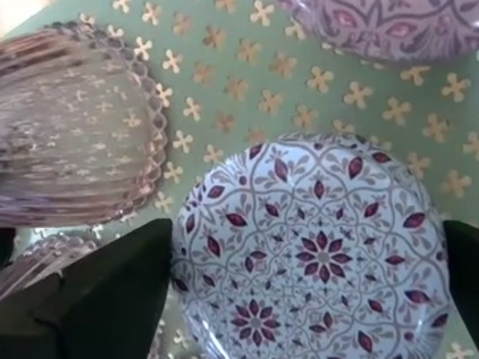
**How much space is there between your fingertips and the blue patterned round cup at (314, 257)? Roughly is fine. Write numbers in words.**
twenty-seven millimetres

